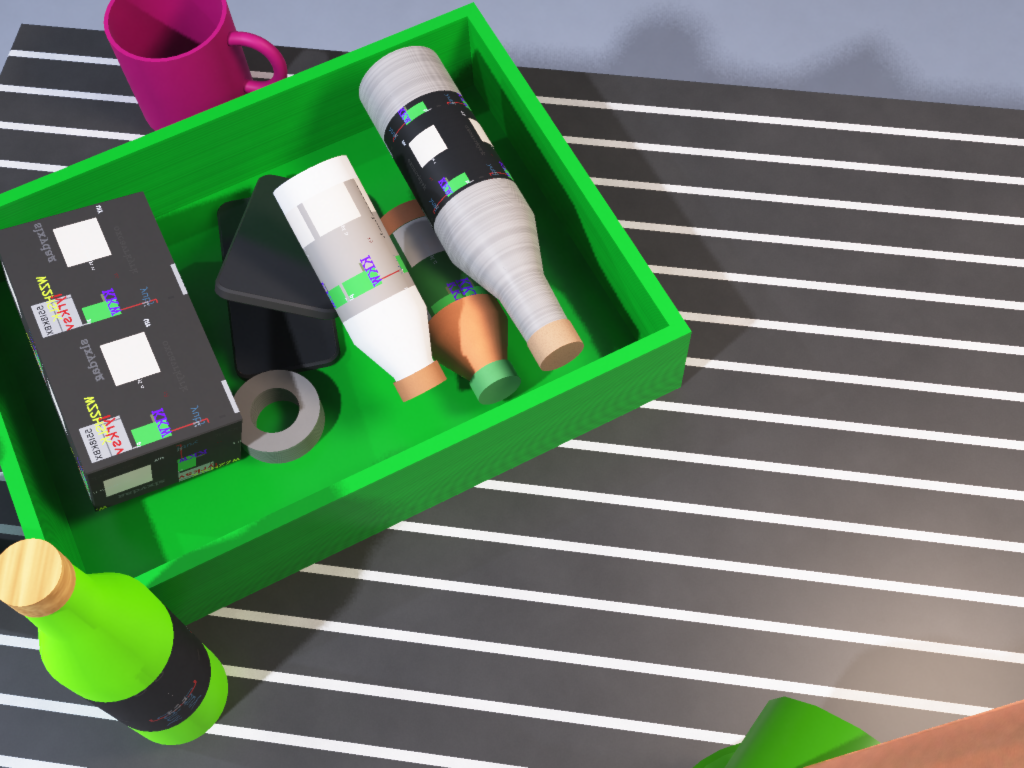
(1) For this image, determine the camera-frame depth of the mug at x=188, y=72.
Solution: 85.1cm
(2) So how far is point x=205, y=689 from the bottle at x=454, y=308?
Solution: 27.1cm
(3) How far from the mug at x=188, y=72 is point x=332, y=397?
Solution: 25.0cm
